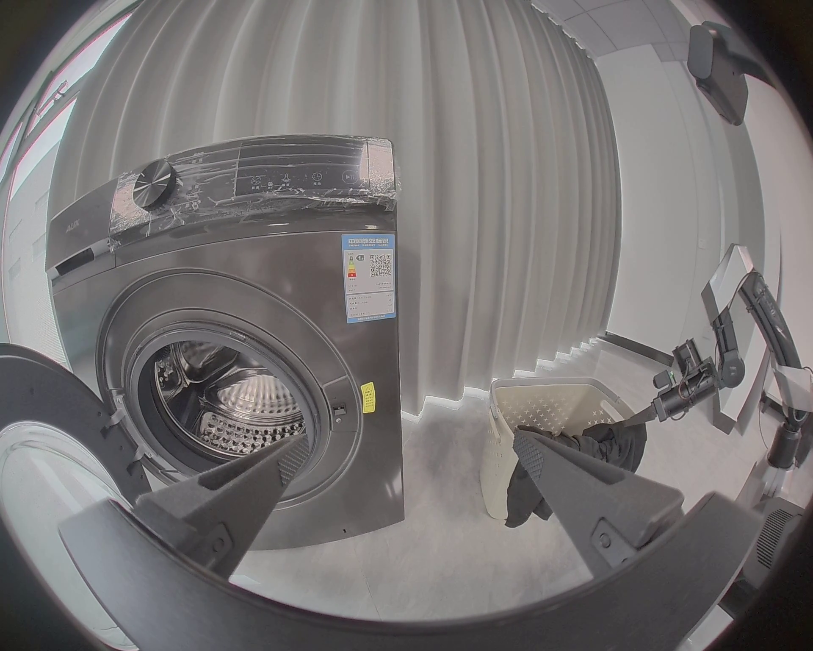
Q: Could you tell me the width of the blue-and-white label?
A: about 62 mm
